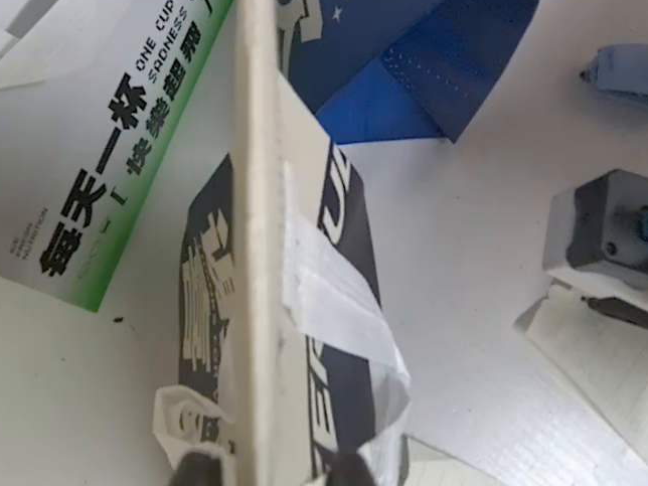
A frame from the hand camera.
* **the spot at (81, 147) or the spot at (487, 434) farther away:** spot at (487, 434)
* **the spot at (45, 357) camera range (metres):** 0.334
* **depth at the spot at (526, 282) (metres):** 0.370
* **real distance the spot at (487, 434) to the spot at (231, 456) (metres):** 0.284
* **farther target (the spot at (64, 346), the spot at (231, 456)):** spot at (64, 346)
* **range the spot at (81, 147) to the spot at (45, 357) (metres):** 0.114
